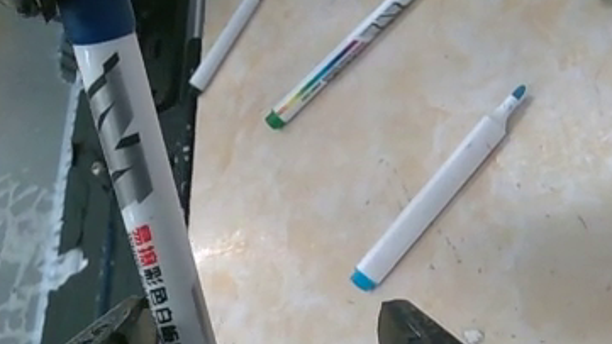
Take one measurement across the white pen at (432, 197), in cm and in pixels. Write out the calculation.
True size ≈ 11.0 cm
Opposite edges: (357, 286), (525, 90)
Apparent size = √((525 - 357)² + (286 - 90)²) = 258 px
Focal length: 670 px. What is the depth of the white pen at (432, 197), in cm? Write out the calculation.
Distance = focal length × true size / apparent size = 670 × 11.0 / 258 = 28.6 cm
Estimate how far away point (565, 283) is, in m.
0.251
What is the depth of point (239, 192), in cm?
37.1
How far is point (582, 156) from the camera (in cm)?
26.2
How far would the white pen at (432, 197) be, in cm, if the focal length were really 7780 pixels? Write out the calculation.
Distance = focal length × true size / apparent size = 7780 × 11.0 / 258 = 331.7 cm
